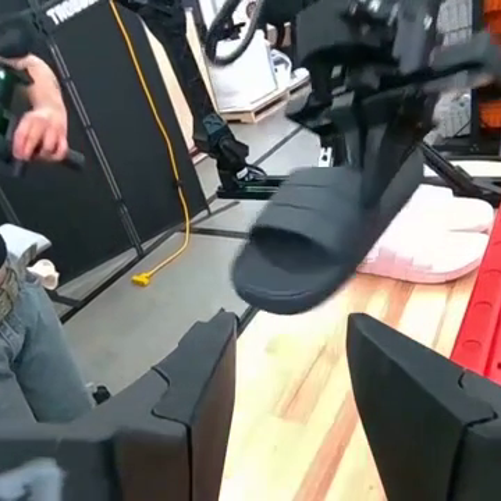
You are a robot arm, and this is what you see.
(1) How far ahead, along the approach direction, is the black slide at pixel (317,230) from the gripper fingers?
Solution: 8.8in
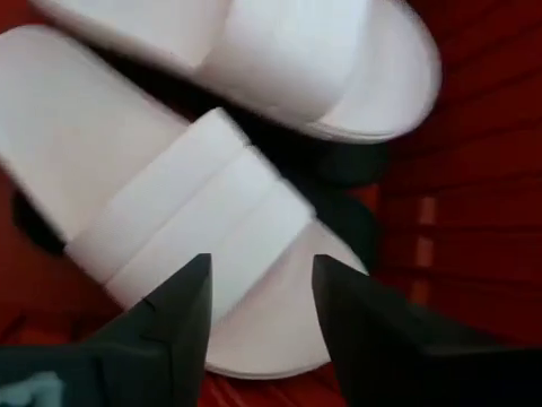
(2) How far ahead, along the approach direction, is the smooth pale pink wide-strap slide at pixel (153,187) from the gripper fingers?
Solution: 1.7in
